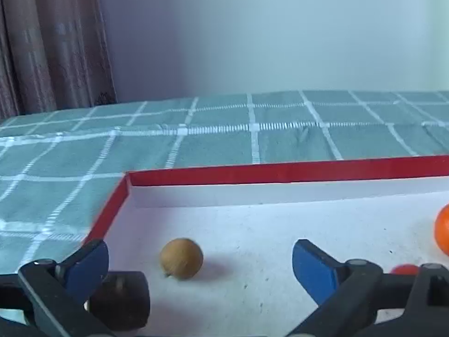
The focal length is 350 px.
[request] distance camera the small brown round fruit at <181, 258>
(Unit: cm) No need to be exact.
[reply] The small brown round fruit at <181, 258> sits about 20 centimetres away.
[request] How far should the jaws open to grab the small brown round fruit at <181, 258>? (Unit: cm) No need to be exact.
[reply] 3 centimetres wide.
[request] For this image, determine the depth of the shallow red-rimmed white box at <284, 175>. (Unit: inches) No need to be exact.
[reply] Around 11 inches.
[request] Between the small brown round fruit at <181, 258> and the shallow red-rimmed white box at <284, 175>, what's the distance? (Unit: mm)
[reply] Best guess: 113 millimetres.
